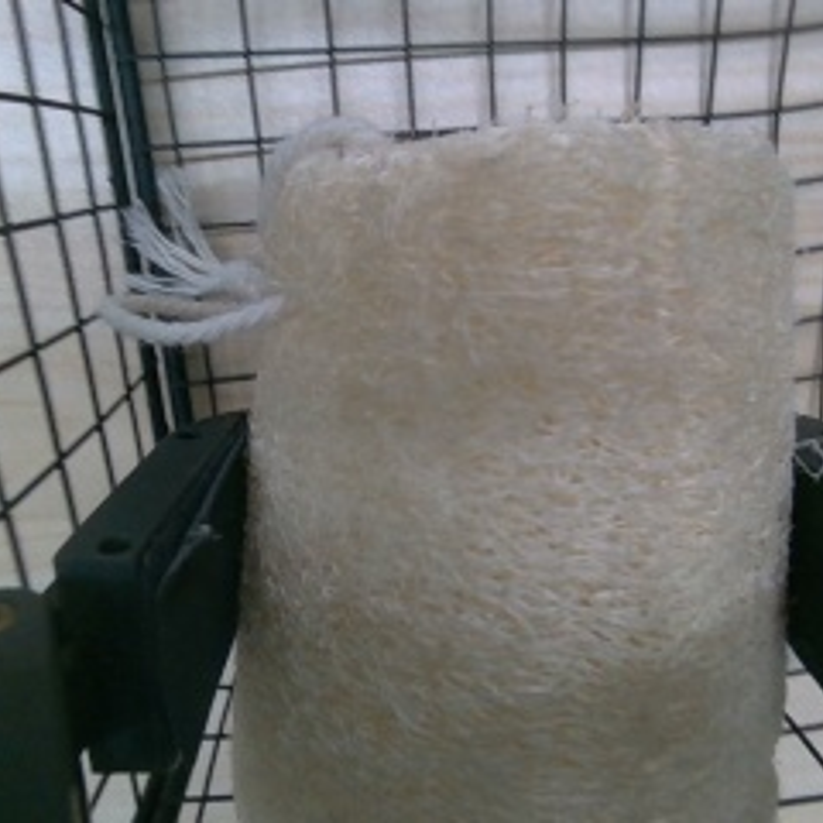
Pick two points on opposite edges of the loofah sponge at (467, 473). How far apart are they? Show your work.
Actual size ≈ 5.8 cm
Endpoints: (251, 471), (789, 476)
Size in pixels = √((789 - 251)² + (476 - 471)²) = 538 px
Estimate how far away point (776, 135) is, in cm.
13.1
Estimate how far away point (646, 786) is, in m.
0.071
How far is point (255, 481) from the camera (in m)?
0.084
